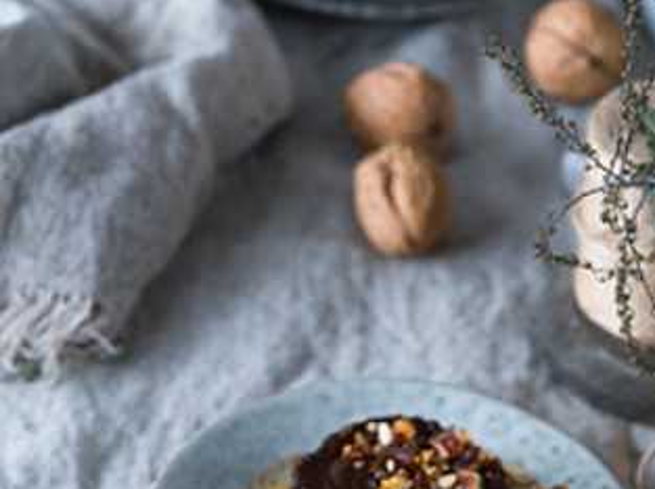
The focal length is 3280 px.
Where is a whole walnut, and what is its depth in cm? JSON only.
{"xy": [402, 201], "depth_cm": 117.9}
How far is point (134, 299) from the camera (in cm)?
114.0
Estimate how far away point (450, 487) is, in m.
1.017
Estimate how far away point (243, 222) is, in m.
1.208
